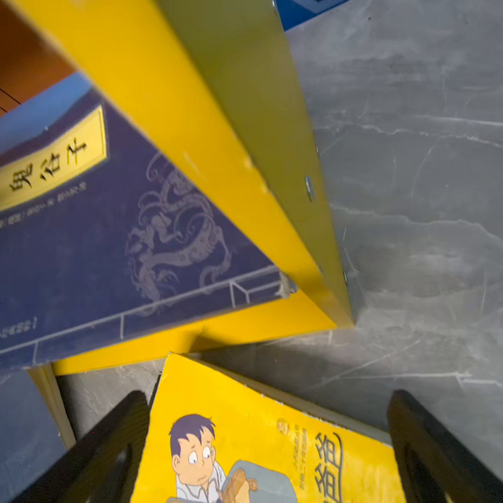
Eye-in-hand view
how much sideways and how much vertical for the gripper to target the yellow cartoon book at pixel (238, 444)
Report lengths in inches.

0.7 to the left / 4.5 down

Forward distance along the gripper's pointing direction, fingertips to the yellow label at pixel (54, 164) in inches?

4.0

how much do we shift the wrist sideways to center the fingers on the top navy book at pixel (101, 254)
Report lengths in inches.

2.9 to the left

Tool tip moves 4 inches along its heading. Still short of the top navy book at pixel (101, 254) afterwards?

No

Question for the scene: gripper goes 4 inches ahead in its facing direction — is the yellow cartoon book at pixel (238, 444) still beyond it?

No

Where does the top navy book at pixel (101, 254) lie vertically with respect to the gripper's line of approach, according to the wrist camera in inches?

1.0 up

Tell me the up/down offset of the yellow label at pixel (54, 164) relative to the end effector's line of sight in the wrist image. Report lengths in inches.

2.1 up

